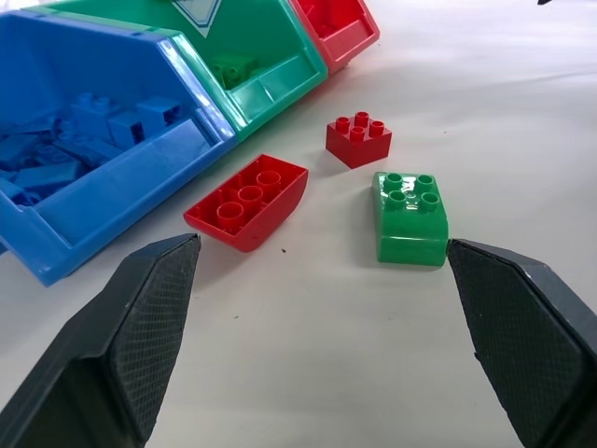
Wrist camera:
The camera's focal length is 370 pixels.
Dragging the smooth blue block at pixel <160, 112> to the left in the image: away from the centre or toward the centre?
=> away from the centre
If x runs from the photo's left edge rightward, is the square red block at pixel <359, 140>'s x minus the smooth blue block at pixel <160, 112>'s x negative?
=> no
